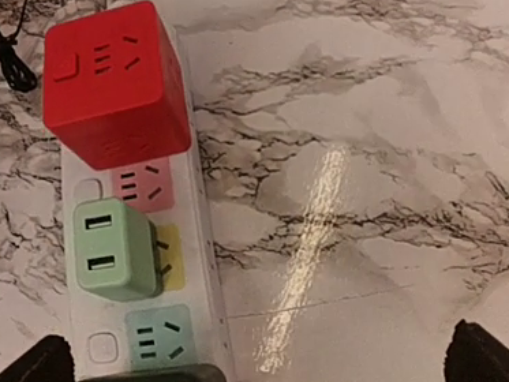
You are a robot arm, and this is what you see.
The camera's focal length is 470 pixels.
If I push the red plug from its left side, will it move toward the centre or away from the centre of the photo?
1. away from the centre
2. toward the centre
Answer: 2. toward the centre
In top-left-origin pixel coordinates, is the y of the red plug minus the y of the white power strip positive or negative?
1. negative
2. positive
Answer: 1. negative
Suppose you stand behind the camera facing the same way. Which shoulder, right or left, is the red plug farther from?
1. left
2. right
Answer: 2. right
